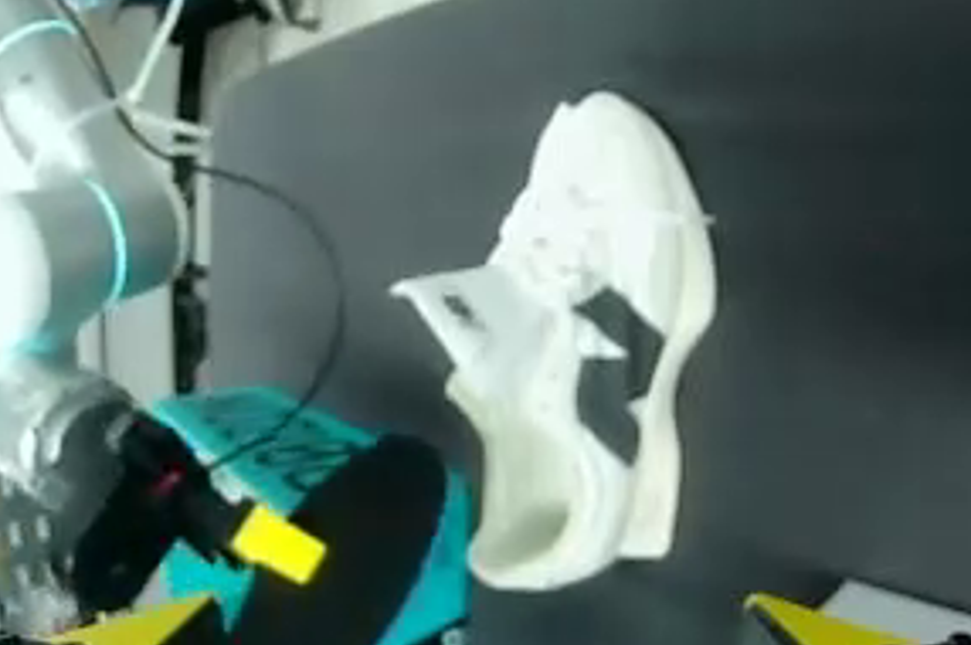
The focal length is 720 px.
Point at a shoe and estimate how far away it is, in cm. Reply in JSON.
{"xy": [578, 320], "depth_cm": 37.5}
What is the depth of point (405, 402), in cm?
63.6
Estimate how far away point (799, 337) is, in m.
0.359
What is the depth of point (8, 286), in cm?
38.4
